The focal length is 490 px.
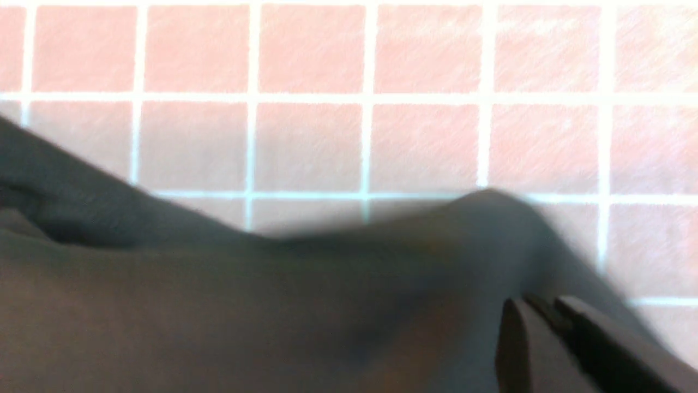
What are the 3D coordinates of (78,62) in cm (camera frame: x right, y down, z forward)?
(-10.9, -5.6, 20.0)

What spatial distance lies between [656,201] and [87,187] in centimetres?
22.4

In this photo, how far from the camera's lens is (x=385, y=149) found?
196mm

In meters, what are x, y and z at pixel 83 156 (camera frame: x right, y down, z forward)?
(-0.106, -0.018, 0.198)

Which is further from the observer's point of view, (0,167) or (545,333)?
(0,167)

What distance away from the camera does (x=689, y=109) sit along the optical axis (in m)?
0.192

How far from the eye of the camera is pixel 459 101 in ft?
0.639

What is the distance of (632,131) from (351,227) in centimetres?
11.6

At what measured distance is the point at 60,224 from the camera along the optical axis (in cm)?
19.6

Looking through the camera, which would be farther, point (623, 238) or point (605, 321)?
point (623, 238)

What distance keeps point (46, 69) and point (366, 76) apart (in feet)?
0.423

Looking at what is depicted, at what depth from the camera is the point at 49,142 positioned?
0.199 m

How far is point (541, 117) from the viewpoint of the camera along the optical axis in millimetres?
194

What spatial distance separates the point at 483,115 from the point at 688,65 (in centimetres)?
8.1

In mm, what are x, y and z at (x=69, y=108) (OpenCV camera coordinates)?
(-112, -38, 199)

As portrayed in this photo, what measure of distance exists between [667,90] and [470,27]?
0.080 metres

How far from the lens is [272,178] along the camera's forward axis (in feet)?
0.647

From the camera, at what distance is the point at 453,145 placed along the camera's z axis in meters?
0.195

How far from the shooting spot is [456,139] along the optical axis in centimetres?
19.5

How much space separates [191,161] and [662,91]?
18.7 centimetres
